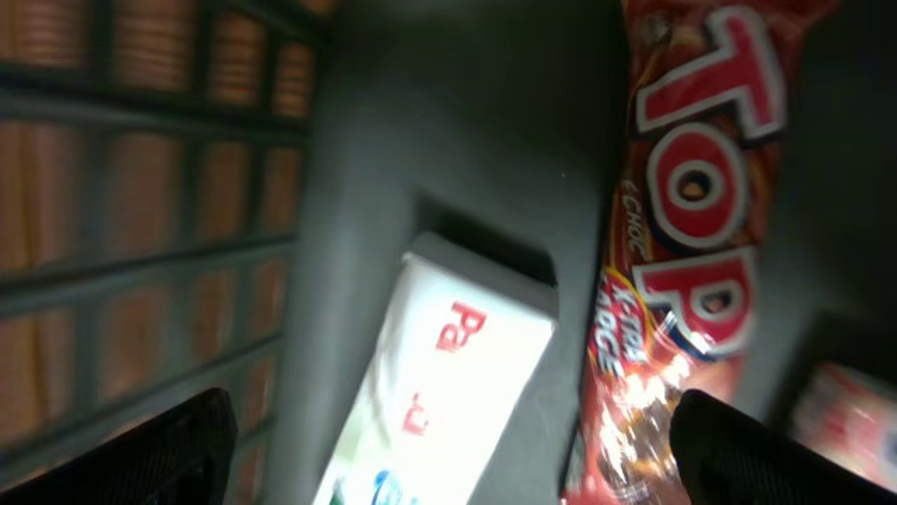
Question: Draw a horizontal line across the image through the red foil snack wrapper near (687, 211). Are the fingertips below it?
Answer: yes

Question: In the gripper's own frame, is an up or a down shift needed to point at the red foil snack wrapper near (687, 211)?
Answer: up

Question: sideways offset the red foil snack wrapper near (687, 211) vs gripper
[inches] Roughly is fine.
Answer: right 3 in

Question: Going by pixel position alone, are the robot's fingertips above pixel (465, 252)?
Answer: no

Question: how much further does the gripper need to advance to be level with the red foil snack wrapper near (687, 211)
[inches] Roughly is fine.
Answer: 2 in

